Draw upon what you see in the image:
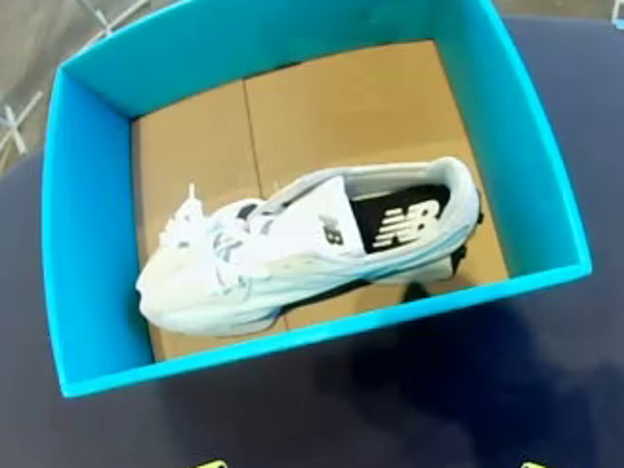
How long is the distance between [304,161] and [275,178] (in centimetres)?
3.2

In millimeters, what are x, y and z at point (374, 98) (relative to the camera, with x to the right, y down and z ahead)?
(59, -142, 396)

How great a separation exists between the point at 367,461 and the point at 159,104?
1.438 ft

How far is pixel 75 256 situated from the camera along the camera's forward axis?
29.6 cm

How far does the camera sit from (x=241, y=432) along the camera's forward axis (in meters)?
0.346

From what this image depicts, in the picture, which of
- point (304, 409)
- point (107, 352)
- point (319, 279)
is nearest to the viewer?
point (319, 279)

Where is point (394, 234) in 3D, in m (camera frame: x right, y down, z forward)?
(0.066, -0.001, 0.321)

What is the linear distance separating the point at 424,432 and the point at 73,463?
1.359ft

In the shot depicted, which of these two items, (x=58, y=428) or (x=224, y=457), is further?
(x=58, y=428)

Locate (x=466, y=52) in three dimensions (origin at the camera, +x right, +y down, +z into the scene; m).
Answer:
(0.130, -0.172, 0.322)

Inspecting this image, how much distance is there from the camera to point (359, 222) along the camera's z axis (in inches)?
12.89

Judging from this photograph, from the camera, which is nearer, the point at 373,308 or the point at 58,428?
the point at 373,308

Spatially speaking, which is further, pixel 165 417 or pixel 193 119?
pixel 193 119

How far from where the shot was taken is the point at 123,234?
1.255ft

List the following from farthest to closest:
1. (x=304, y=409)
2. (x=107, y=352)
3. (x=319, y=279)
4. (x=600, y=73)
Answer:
(x=600, y=73), (x=304, y=409), (x=107, y=352), (x=319, y=279)

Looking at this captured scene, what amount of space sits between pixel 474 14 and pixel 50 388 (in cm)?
58.4

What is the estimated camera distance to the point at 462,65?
340 mm

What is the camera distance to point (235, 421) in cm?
34.9

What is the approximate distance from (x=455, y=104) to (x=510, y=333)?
23.6 centimetres

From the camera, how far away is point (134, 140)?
1.417 feet

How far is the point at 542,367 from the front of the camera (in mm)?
315

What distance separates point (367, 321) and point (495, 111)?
0.682ft

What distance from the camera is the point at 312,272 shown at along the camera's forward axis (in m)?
0.263
